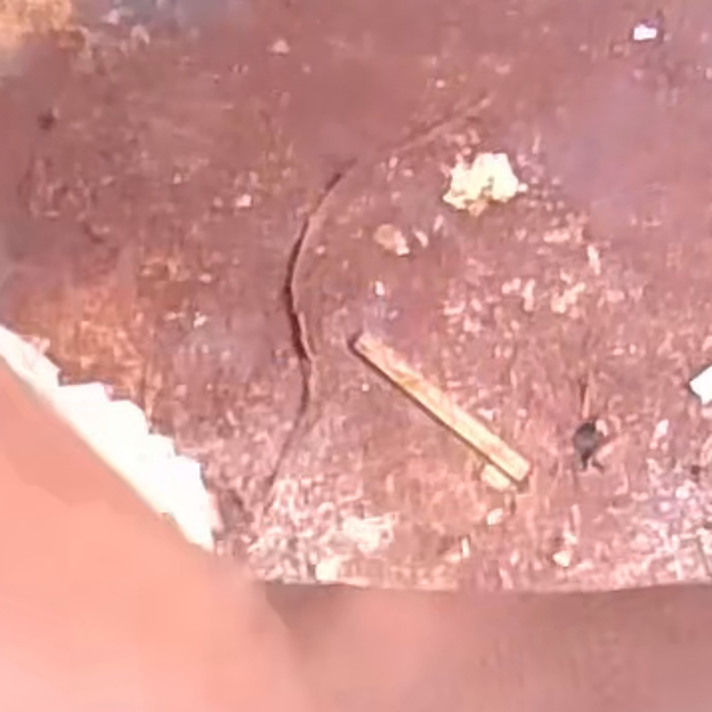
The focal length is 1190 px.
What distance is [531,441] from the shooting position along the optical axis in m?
1.309

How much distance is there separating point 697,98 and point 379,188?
1.280ft

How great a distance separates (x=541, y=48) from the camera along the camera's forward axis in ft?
4.656

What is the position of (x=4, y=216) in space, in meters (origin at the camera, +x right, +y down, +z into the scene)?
(-0.403, -0.160, 1.408)

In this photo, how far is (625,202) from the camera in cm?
135.7

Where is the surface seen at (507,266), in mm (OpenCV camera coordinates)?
(174, -102, 1355)

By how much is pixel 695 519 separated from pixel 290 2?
2.590 feet

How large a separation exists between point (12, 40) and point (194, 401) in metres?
0.500

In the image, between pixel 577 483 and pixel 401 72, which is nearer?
pixel 577 483

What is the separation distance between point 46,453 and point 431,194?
1260mm

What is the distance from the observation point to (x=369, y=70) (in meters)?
1.468

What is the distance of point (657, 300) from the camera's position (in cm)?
133.1

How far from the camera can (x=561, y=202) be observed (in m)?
1.366

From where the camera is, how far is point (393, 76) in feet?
4.753

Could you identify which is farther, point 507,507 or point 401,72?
point 401,72

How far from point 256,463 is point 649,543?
0.441 meters

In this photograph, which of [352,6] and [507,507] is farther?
[352,6]

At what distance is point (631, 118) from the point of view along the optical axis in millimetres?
1388

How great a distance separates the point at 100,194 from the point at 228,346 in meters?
0.236

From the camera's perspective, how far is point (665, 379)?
51.45 inches

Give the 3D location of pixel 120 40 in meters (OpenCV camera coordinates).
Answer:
(-0.281, -0.377, 1.465)
